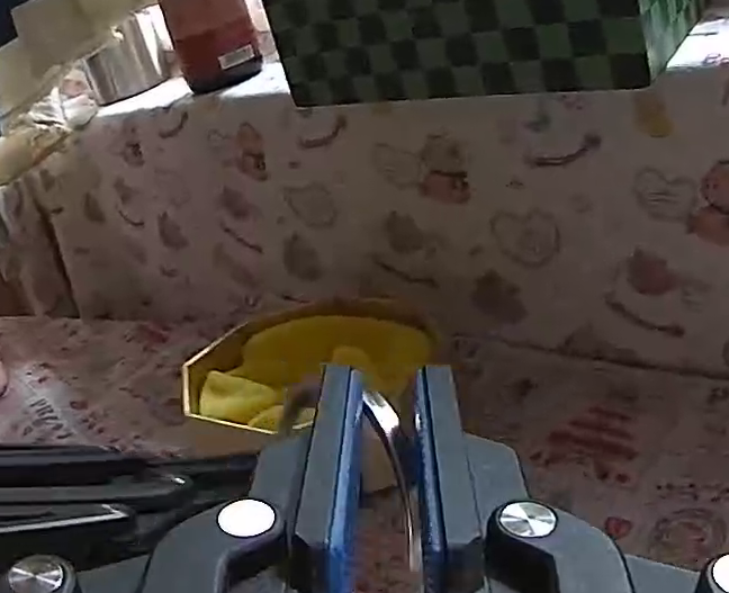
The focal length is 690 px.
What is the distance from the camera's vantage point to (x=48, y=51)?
0.40 meters

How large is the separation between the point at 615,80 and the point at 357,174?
163 mm

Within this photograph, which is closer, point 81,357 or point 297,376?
point 297,376

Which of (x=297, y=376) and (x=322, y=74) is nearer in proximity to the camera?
(x=322, y=74)

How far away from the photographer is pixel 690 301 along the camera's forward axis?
28.0 centimetres

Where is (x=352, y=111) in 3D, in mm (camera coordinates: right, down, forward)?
(-6, -91, 335)

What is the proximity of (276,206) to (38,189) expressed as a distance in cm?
33.1

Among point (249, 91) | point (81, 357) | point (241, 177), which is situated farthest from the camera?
point (81, 357)

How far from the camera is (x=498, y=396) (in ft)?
1.07

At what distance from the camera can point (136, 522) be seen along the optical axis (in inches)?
4.86

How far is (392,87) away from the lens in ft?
0.94

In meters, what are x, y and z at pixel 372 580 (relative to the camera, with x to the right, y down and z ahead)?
(0.002, 0.107, 0.244)

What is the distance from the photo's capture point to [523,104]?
276mm

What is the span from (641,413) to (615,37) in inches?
6.35

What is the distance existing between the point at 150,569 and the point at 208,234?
420 mm

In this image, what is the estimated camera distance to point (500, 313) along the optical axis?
35.3 cm

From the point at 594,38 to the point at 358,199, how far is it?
0.575 feet

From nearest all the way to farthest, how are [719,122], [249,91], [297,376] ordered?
1. [719,122]
2. [297,376]
3. [249,91]

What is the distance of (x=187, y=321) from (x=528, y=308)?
31.9 centimetres

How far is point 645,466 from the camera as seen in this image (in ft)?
0.84

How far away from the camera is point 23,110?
42.7 cm

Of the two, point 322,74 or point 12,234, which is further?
point 12,234

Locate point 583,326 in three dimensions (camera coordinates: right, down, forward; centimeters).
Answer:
(10.6, 1.6, 32.6)
